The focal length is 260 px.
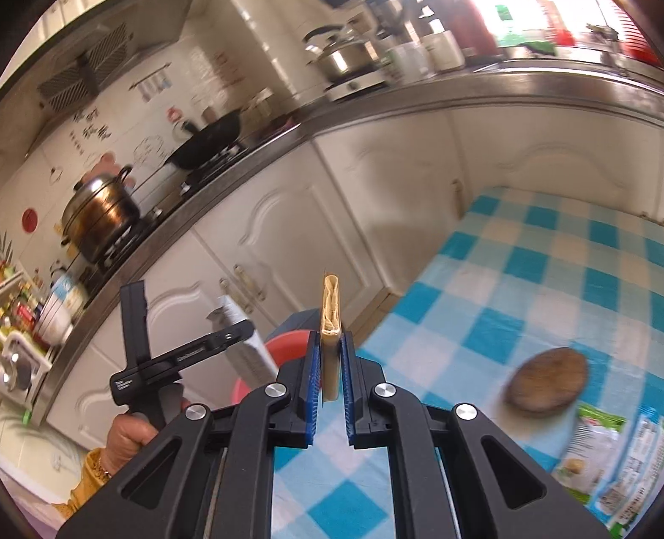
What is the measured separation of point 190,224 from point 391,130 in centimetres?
48.7

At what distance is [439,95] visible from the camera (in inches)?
12.96

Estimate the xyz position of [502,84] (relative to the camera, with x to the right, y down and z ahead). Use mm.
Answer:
(242, -266, 238)

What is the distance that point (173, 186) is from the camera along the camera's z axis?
883mm

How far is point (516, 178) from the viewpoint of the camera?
0.351 m

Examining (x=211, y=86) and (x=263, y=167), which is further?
(x=211, y=86)

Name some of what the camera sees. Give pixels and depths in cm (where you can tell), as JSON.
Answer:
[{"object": "thin beige packet", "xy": [330, 306]}, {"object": "grey packet", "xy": [248, 344], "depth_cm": 25.1}]

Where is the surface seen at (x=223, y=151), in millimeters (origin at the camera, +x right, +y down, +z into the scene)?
(-361, -395, 748)

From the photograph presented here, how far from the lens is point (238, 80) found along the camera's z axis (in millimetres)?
907

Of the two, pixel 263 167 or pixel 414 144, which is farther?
pixel 263 167

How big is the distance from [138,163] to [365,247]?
0.964 meters

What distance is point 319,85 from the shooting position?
2.939 ft

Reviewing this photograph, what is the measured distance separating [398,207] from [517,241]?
1.269 feet

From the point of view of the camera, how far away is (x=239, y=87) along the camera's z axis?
92.2 centimetres

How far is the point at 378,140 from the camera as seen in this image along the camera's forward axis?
20.57 inches

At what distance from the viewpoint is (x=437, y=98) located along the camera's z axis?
33.7 cm

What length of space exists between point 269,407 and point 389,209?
0.665 m

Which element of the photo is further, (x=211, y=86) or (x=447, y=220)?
(x=211, y=86)
